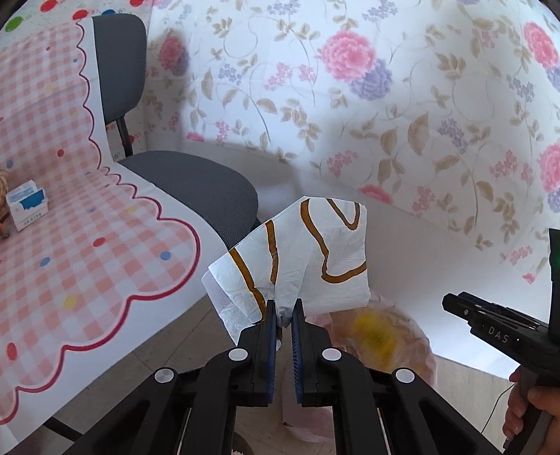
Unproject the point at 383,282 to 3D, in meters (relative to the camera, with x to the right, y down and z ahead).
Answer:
(0.271, 0.140, 0.568)

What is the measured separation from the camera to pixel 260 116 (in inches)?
19.76

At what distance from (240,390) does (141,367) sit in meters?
0.626

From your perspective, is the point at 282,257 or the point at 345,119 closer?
the point at 282,257

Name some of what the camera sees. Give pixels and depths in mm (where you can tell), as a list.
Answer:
- pink checked cloth (86, 263): 166 mm
- small blue-and-white carton (28, 209)
- floral wall (396, 101): 362 mm
- grey chair (190, 186): 285 mm

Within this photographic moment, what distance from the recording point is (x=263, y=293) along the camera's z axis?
4.87 inches

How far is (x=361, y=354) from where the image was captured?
1.348ft

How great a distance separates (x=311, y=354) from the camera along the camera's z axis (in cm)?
7.5

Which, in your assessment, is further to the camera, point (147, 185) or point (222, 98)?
point (222, 98)

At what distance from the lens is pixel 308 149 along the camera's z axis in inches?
19.49

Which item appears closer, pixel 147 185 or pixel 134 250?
pixel 134 250

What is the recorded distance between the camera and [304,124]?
1.539 ft

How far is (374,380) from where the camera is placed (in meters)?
0.063

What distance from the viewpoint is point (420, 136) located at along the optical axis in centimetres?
37.3

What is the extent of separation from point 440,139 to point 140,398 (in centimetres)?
51.0

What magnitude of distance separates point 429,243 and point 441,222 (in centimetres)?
5.9

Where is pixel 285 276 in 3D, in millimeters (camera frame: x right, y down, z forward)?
(3, 26, 123)
